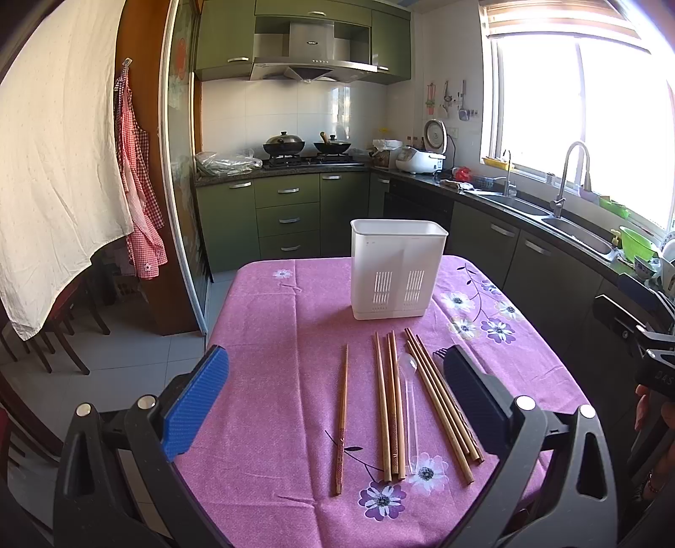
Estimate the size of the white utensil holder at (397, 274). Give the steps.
True size ~ 16.6 cm
Edge pixels: (399, 219), (399, 317)
Size in the image = 317 - 219 = 98 px
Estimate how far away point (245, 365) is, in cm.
34.3
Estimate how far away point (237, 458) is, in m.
0.219
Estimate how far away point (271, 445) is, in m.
0.239
